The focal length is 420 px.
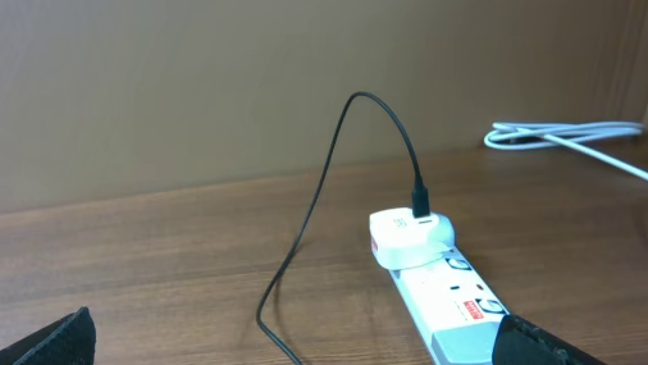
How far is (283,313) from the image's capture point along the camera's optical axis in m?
0.36

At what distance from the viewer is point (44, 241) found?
51.6cm

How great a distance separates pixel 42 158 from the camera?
582 millimetres

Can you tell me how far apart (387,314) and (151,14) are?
459mm

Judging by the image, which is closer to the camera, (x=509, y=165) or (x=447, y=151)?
(x=509, y=165)

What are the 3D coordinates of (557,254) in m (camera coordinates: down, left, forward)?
(0.067, -0.216, 0.400)

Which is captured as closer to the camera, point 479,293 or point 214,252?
point 479,293

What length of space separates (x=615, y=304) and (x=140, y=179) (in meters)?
0.58

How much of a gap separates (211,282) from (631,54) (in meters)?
0.65

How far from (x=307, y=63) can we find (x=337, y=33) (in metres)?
0.06

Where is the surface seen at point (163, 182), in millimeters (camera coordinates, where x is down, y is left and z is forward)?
(0, 247, 620)

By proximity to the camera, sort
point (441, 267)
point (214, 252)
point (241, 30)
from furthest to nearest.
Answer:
1. point (241, 30)
2. point (214, 252)
3. point (441, 267)

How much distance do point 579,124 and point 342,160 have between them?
34.3 centimetres

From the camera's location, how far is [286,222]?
1.640ft

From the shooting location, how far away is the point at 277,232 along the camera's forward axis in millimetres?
484

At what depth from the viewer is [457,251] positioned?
14.89 inches

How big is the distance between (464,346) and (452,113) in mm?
411

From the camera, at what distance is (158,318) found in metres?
0.37

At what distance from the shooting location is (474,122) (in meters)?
0.63

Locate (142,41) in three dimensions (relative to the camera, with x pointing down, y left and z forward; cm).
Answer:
(-18.7, 24.0, 53.2)

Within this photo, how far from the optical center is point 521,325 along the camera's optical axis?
88 mm

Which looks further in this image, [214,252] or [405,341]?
[214,252]

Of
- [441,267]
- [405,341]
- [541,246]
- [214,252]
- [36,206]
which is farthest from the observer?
[36,206]
